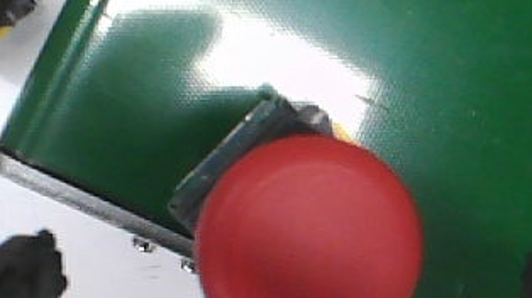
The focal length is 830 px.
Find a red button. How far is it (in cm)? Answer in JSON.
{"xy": [309, 241], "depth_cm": 14.7}
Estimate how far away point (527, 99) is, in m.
0.22
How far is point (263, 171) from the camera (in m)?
0.15
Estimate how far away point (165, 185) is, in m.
0.21
